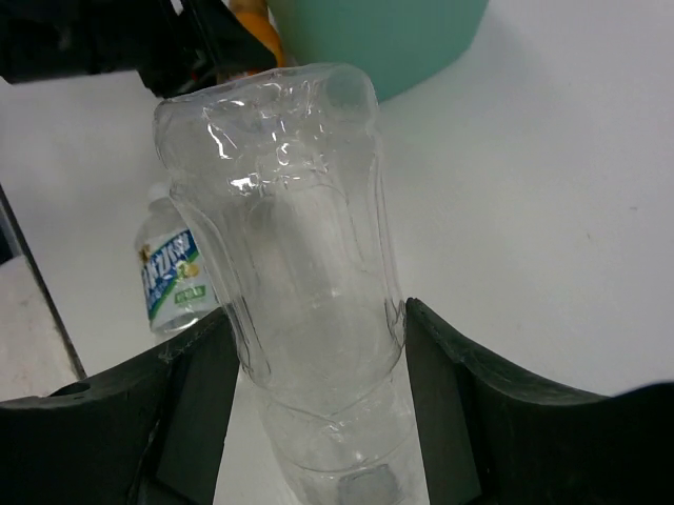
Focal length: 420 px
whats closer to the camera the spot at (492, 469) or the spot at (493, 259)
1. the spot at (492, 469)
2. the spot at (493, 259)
1
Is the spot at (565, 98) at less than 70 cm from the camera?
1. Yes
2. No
1
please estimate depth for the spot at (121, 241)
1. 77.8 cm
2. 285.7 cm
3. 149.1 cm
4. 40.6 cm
4
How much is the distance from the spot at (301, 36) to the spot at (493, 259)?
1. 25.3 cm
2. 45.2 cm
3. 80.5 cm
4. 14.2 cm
1
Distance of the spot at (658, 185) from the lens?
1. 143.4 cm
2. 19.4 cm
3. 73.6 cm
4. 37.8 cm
4
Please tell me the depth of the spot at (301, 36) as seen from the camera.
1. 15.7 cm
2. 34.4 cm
2
